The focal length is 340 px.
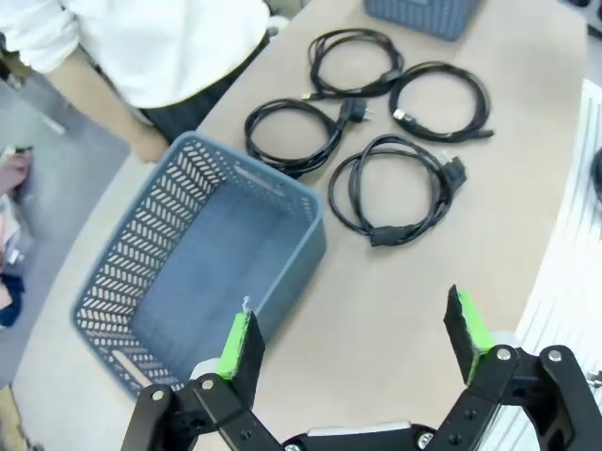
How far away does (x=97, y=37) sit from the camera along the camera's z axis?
1.413 feet

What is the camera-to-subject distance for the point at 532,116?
1.502ft

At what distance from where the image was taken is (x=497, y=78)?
49.2cm

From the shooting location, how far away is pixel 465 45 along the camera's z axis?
525 millimetres

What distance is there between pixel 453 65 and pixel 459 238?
1.050ft

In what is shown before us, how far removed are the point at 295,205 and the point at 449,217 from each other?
211 mm

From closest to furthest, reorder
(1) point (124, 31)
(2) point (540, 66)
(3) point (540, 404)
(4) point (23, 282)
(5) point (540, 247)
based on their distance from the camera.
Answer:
(3) point (540, 404) → (5) point (540, 247) → (1) point (124, 31) → (2) point (540, 66) → (4) point (23, 282)

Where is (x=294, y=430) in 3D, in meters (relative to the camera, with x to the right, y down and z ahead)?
(-0.010, 0.259, 0.391)

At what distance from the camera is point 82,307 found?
0.384 meters

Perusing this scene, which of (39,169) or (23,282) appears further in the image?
(39,169)

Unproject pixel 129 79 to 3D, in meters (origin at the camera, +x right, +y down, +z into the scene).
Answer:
(-0.324, -0.283, 0.539)

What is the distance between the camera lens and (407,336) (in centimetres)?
40.4

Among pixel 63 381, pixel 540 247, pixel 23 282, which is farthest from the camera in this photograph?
pixel 23 282

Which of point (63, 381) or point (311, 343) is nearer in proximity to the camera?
point (311, 343)

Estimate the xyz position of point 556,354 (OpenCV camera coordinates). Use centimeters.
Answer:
(7.8, 3.8, 7.9)

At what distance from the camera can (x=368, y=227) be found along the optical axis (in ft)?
1.470

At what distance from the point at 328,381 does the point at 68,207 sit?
2.179 metres

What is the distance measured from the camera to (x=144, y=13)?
16.87 inches

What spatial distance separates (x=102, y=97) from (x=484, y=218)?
0.681m

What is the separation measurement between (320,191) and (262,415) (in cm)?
32.3

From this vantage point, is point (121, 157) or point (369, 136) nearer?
point (369, 136)

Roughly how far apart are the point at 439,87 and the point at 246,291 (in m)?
0.447

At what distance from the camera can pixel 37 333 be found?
162.1cm
